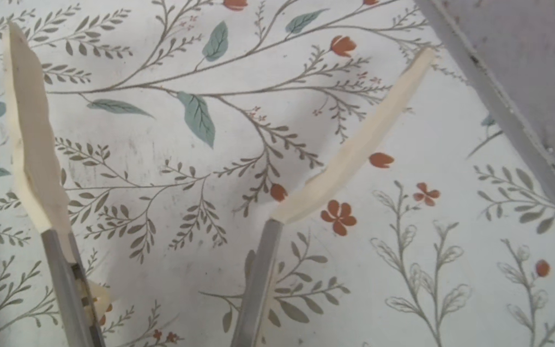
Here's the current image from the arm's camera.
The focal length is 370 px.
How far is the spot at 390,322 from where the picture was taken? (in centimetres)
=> 17.9 centimetres
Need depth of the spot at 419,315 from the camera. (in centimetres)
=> 18.3 centimetres
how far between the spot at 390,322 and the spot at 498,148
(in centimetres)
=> 10.9 centimetres
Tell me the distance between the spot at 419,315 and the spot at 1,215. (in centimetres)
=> 21.1 centimetres
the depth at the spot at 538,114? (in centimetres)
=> 30.1 centimetres
